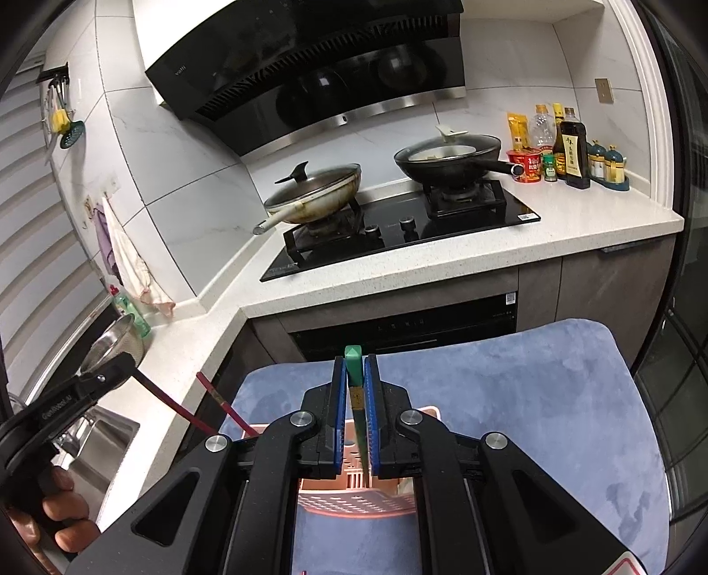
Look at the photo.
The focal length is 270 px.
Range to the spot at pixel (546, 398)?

279 millimeters

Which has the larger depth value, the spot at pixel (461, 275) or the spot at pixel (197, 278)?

the spot at pixel (197, 278)

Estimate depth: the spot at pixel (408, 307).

618 millimeters

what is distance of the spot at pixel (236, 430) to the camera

407 millimeters

